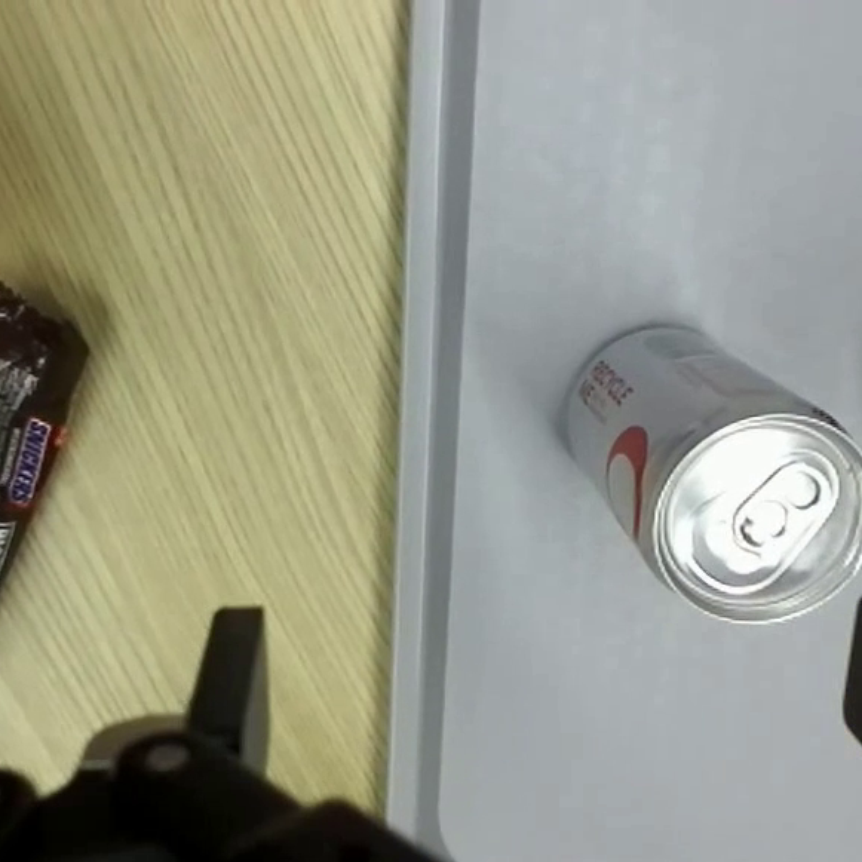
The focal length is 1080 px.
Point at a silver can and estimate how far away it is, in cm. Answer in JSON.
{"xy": [738, 484], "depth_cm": 25.6}
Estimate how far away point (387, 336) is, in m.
0.351
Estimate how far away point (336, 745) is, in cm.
40.3
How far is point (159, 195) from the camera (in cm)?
33.5
